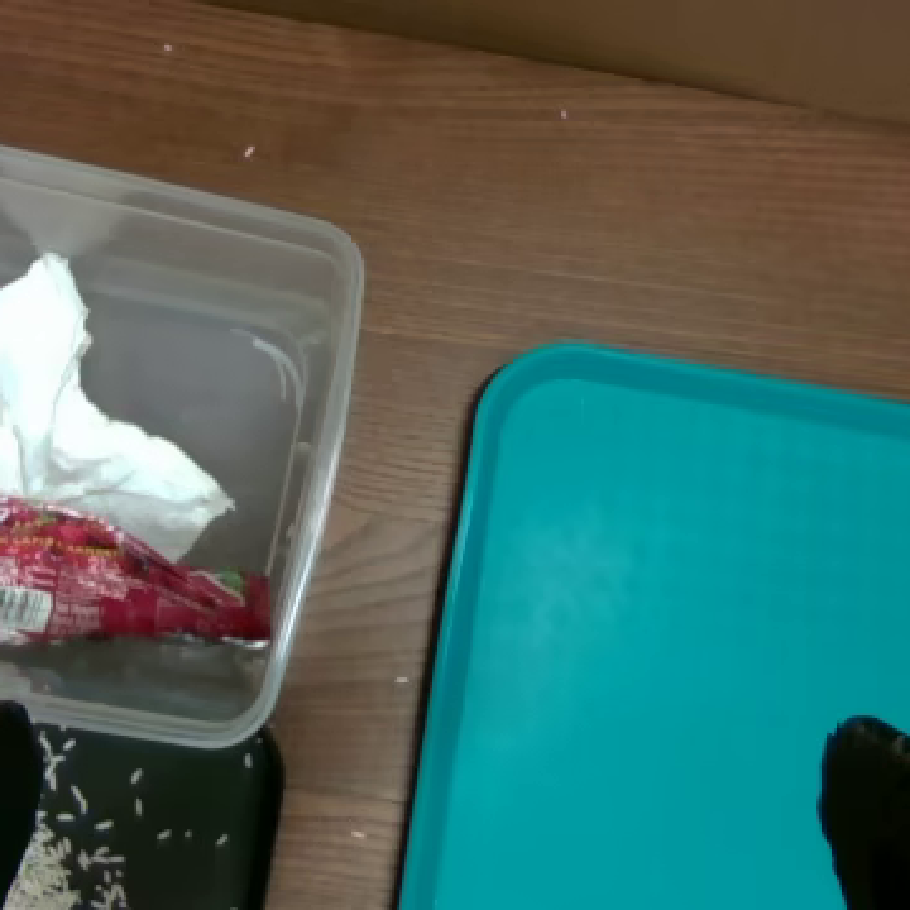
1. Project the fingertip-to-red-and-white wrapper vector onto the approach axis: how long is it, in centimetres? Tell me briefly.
Estimated 20.1 centimetres.
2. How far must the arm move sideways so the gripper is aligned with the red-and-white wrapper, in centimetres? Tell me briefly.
Roughly 15.5 centimetres left for the red-and-white wrapper.
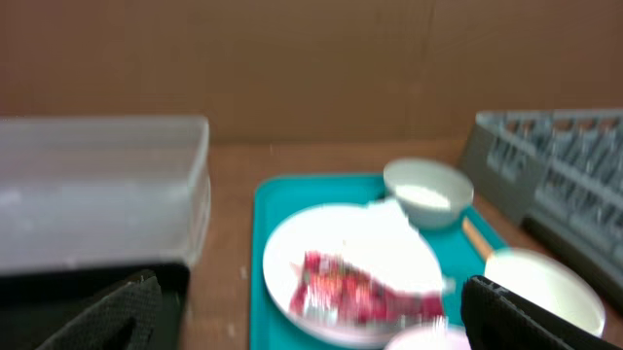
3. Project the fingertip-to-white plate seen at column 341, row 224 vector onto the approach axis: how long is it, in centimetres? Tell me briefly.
Estimated 26.6 centimetres.
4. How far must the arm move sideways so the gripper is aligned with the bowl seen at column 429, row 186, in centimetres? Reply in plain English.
Roughly 17.5 centimetres right for the bowl seen at column 429, row 186.
